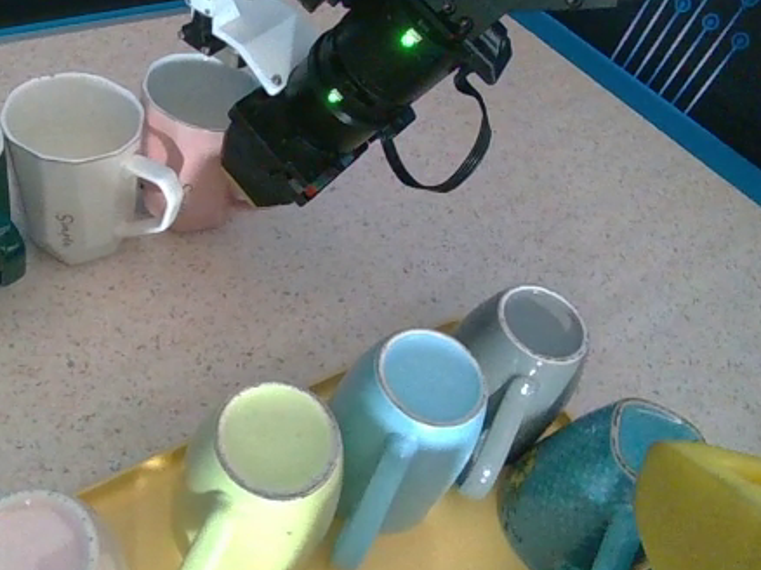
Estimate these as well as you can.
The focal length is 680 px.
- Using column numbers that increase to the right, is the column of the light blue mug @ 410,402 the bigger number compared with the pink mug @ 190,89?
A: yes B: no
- A
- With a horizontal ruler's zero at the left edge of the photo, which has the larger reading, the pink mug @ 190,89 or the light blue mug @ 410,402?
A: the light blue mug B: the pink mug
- A
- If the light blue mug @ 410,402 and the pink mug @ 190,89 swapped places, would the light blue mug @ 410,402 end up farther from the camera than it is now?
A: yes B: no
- A
